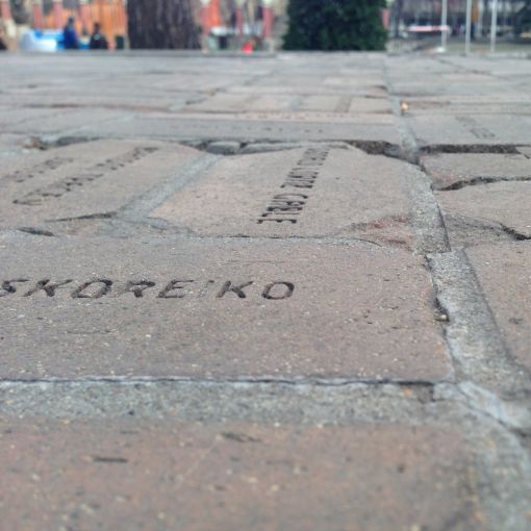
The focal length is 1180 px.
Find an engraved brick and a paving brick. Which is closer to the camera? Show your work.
Engraved brick: pixel (300, 196), depth ≈ 48.7 cm
Paving brick: pixel (238, 129), depth ≈ 67.9 cm
Depths: 48.7 < 67.9
Closer: engraved brick
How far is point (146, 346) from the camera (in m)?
0.352
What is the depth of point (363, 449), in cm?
31.4
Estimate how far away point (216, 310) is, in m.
0.371
